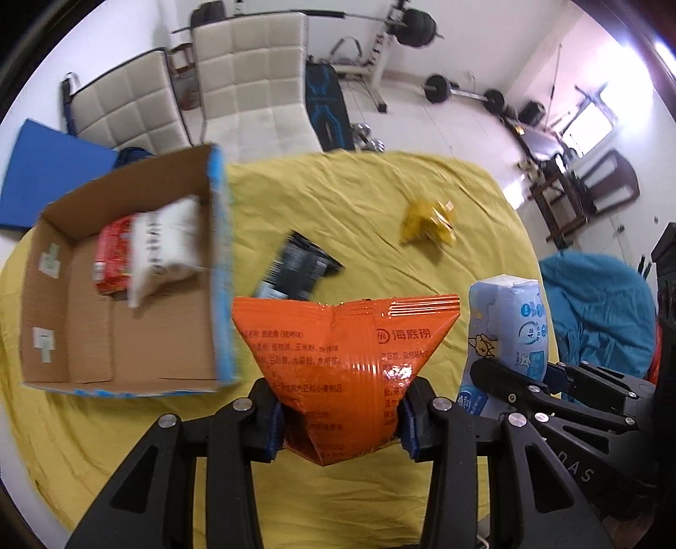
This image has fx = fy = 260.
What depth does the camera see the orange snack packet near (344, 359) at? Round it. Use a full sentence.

Relative to the camera, the orange snack packet near (344, 359) sits at a depth of 8 centimetres.

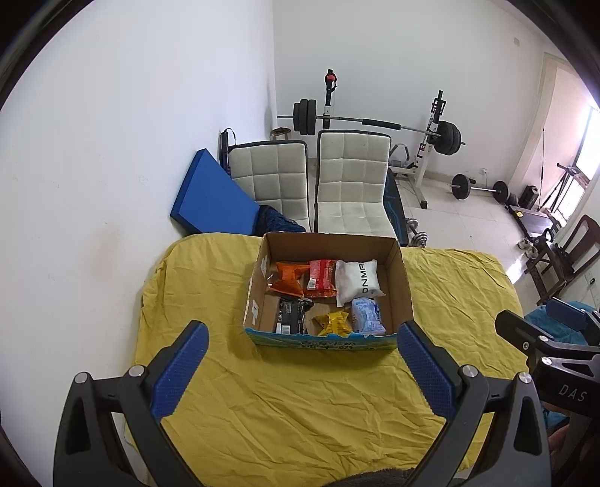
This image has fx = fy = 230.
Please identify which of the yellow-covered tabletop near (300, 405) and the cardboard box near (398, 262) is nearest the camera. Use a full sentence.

In the comparison between the yellow-covered tabletop near (300, 405) and the cardboard box near (398, 262), the closer to the camera is the yellow-covered tabletop.

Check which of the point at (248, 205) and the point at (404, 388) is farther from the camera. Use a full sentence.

Of the point at (248, 205) and the point at (404, 388), the camera is farther from the point at (248, 205).

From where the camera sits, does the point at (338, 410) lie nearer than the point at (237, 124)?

Yes

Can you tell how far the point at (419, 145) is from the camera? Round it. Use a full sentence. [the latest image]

The distance between the lens and the point at (419, 145) is 190 centimetres.

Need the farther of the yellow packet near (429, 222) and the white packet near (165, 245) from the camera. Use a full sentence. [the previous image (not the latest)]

Of the yellow packet near (429, 222) and the white packet near (165, 245), the more distant from the viewpoint is the yellow packet.

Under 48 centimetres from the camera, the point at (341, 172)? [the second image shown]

No

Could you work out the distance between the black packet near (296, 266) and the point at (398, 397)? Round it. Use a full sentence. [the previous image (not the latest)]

Measured in 3D, the distance from the black packet near (296, 266) to the point at (398, 397) is 25 centimetres.

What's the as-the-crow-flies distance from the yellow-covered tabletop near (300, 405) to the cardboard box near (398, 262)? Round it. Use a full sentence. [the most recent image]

As the crow flies, the yellow-covered tabletop near (300, 405) to the cardboard box near (398, 262) is 38 centimetres.

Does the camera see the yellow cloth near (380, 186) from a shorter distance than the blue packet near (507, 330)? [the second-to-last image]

No

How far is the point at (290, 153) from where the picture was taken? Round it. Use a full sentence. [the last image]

By my estimate, the point at (290, 153) is 95 centimetres from the camera.

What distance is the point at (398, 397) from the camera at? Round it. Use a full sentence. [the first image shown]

The distance between the lens and the point at (398, 397) is 8 centimetres.

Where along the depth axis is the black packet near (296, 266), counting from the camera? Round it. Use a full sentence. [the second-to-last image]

Seen from the camera, the black packet near (296, 266) lies at a depth of 31 centimetres.

